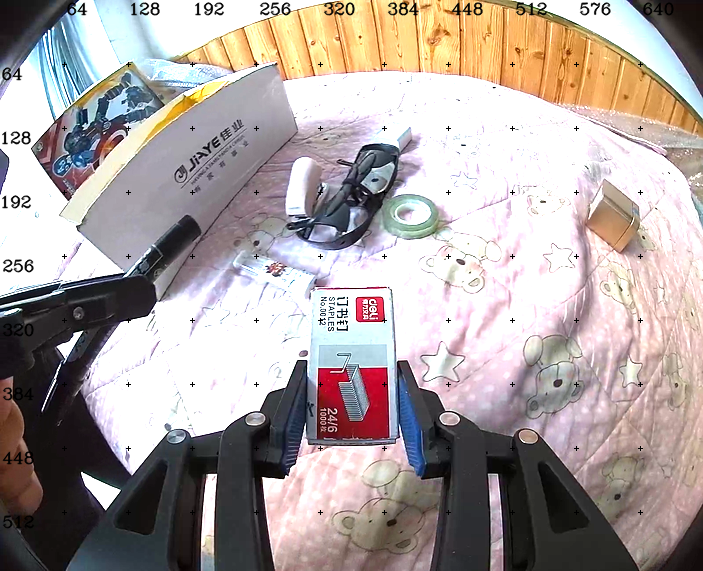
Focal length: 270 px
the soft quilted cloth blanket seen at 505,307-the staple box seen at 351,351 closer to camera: The staple box.
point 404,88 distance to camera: 40 cm.
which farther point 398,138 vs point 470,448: Point 398,138.
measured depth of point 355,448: 14 cm.
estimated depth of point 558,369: 13 cm.
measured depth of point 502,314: 17 cm.
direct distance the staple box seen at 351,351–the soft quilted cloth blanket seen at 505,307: 12 cm.
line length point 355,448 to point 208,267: 20 cm.
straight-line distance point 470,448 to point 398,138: 30 cm.
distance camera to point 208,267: 23 cm.
